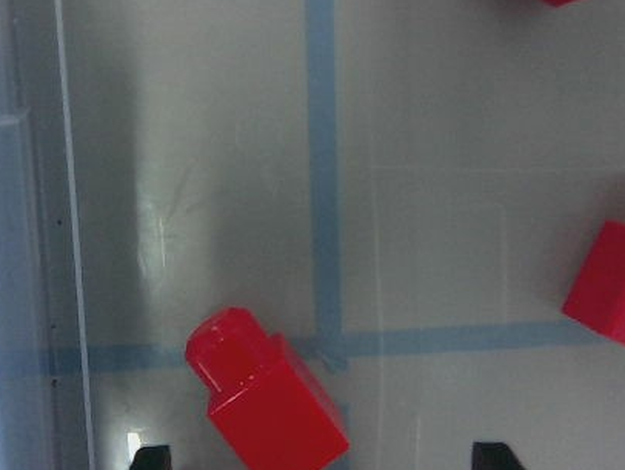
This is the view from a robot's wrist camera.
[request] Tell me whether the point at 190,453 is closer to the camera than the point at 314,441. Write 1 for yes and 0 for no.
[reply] 0
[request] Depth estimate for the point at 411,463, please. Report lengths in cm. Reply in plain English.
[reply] The point at 411,463 sits about 27.4 cm away.
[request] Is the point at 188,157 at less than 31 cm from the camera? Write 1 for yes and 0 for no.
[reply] 1
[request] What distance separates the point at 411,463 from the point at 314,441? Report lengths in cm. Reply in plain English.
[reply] Best guess: 6.2 cm.
